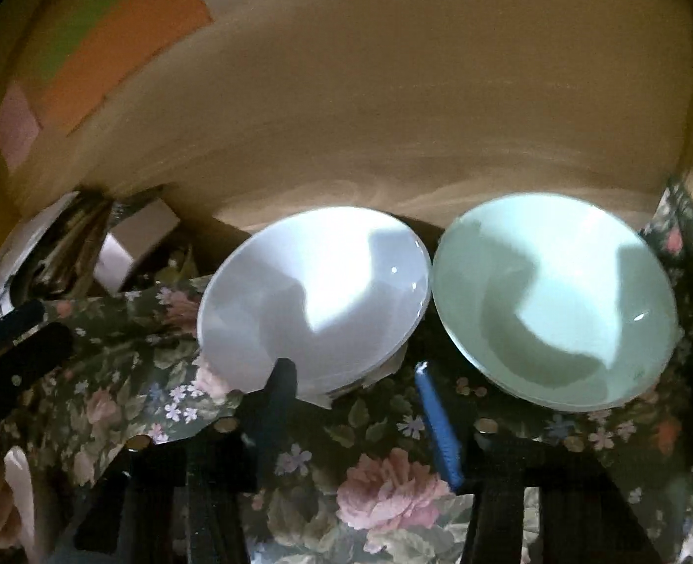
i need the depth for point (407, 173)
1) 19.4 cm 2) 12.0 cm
1) 19.4 cm
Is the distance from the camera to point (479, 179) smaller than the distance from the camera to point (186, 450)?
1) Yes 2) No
2) No
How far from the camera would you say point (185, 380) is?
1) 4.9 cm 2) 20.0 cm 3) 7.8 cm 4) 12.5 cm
2) 20.0 cm
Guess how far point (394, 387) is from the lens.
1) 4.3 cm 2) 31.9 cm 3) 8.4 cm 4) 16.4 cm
4) 16.4 cm
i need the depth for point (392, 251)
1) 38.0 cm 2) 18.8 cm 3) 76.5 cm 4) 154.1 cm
2) 18.8 cm
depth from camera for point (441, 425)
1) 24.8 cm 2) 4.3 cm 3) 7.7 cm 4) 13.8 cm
3) 7.7 cm
